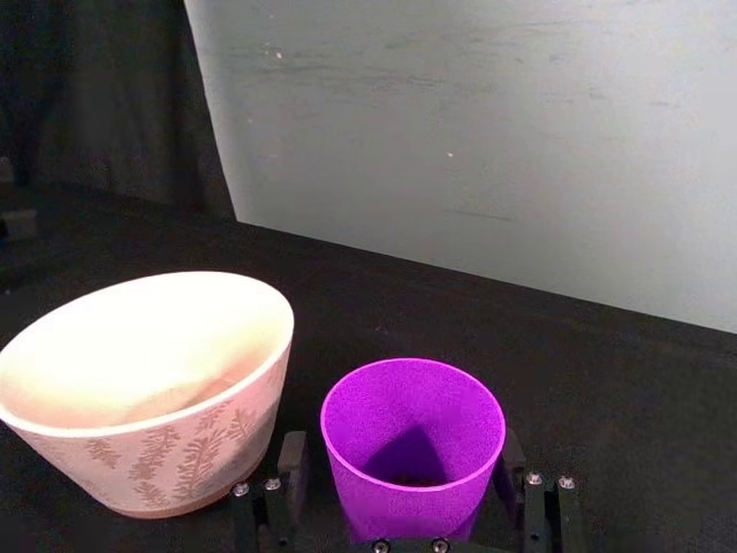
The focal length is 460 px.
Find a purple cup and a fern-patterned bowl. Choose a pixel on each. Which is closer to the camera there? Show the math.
Purple cup: at (412, 429), depth ≈ 16.7 cm
Fern-patterned bowl: at (144, 386), depth ≈ 27.2 cm
Compare the depths: 16.7 < 27.2
Closer to the camera: purple cup
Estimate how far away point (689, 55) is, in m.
0.513
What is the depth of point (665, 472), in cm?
23.7
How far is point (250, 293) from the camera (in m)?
0.268
